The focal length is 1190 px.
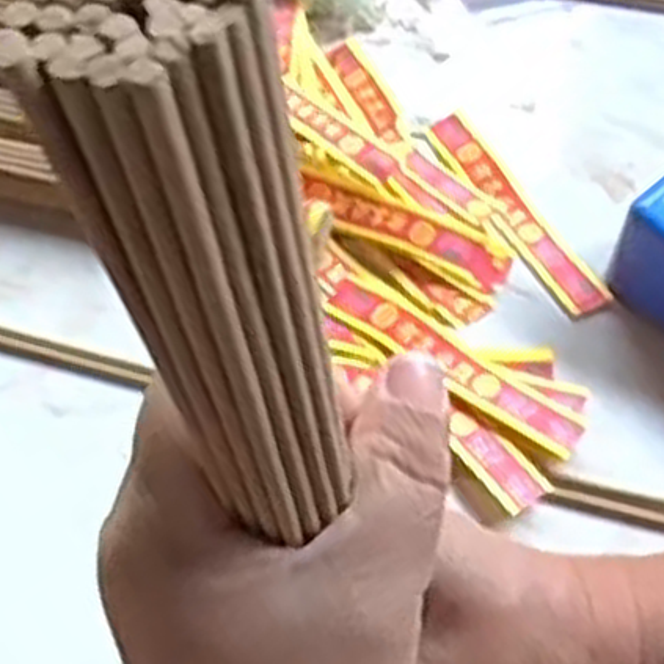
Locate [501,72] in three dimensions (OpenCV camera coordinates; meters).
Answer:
(0.083, -0.126, 0.569)

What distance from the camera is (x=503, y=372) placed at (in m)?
0.468

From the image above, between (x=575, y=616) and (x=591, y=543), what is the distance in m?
0.123

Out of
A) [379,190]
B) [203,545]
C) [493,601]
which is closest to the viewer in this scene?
[203,545]

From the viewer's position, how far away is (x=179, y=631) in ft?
0.740

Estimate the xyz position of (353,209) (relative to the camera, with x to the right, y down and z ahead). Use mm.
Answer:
(9, -52, 506)

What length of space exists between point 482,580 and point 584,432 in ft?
0.498

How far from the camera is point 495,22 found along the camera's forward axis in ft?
1.949

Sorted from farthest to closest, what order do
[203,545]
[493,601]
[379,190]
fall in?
[379,190], [493,601], [203,545]

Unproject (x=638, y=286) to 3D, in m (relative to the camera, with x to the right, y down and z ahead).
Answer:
(0.126, -0.018, 0.484)

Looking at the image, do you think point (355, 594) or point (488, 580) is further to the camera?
point (488, 580)

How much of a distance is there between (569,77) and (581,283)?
12.3 centimetres

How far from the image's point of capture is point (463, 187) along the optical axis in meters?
0.522

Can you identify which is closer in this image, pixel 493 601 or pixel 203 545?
pixel 203 545

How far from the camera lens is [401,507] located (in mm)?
233

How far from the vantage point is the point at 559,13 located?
1.950ft

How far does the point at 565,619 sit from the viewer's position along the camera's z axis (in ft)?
1.031

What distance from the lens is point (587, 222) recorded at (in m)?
0.517

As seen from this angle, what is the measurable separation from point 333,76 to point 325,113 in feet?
0.081

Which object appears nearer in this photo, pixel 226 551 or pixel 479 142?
pixel 226 551

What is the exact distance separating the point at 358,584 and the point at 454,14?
431 mm

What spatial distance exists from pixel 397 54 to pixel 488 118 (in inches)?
2.52

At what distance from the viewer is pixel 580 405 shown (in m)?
0.460
